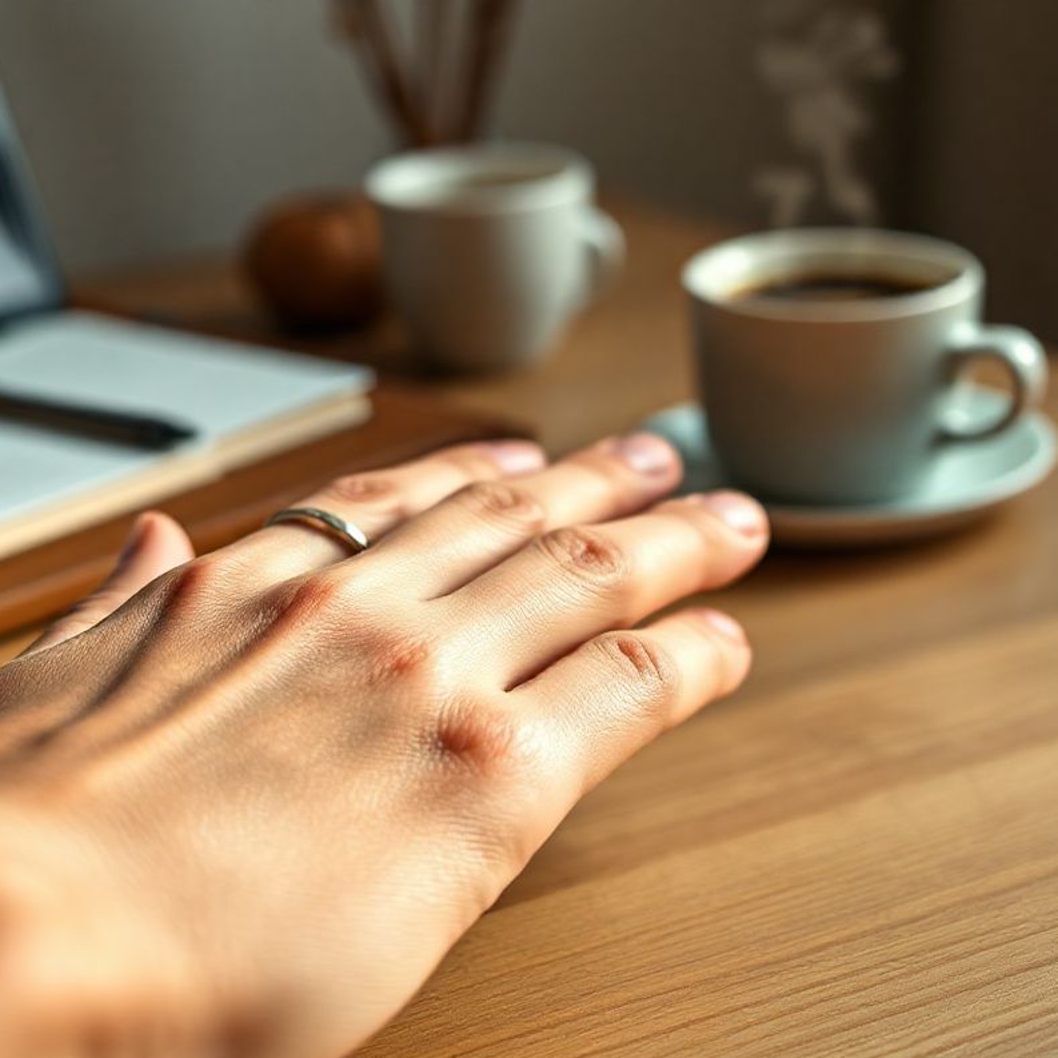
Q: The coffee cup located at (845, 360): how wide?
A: 95 mm.
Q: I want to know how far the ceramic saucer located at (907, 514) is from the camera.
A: 827 mm.
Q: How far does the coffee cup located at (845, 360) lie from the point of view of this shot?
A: 825 mm.
